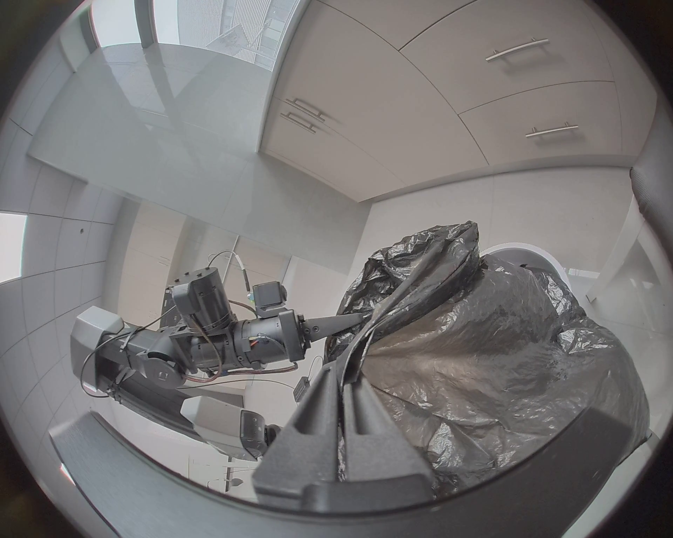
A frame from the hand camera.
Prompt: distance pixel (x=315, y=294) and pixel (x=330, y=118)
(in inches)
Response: 48.4

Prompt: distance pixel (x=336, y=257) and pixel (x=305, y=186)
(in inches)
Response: 17.8

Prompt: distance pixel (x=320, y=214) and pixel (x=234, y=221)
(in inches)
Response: 18.4

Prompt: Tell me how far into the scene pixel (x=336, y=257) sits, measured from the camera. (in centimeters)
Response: 110.8

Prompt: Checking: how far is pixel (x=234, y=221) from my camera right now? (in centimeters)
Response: 81.3

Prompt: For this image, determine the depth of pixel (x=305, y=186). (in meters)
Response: 0.962

